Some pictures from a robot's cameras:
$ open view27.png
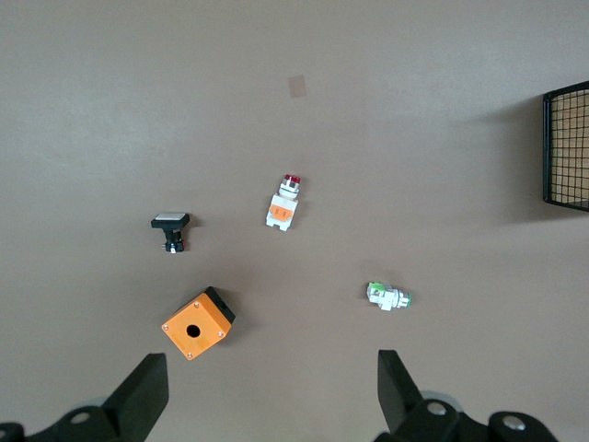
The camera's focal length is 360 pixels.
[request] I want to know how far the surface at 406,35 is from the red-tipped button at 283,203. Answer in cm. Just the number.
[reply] 29.2
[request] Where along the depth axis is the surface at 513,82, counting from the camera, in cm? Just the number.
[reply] 49.7
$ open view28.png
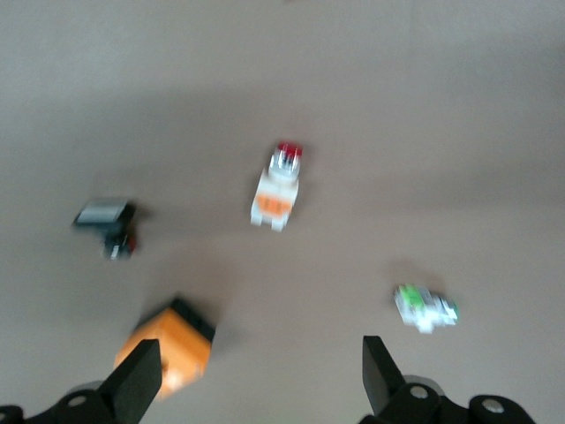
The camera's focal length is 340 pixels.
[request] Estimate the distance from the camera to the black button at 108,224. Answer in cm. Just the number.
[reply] 33.1
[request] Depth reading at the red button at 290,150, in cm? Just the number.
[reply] 31.3
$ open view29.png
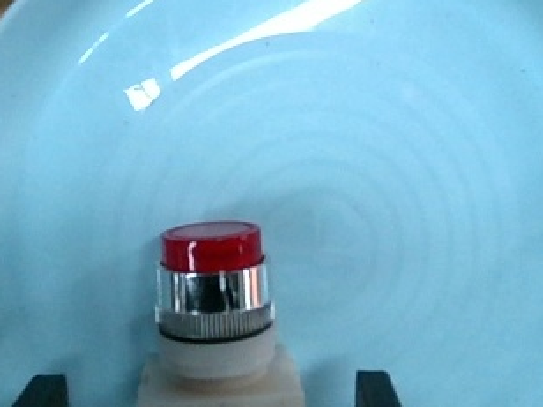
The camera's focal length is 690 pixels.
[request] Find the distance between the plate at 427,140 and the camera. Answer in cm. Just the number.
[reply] 18.3
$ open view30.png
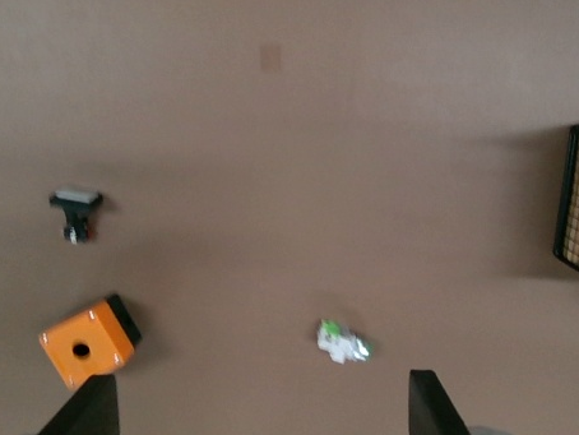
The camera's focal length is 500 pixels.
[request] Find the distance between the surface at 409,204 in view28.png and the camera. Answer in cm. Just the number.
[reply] 34.6
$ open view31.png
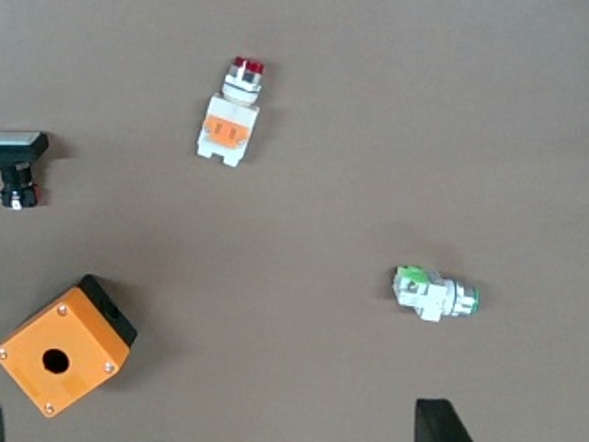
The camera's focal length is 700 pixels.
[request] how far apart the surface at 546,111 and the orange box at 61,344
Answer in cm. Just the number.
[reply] 41.8
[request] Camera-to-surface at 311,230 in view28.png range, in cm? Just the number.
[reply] 36.3
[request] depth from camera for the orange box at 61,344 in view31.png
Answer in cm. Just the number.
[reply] 54.1
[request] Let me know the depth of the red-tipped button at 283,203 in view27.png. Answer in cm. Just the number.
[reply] 53.0
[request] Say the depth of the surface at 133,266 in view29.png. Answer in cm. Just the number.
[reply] 17.6
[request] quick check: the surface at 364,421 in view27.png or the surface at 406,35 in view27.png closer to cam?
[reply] surface at 406,35 in view27.png
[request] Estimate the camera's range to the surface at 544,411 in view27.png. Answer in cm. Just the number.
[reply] 60.0
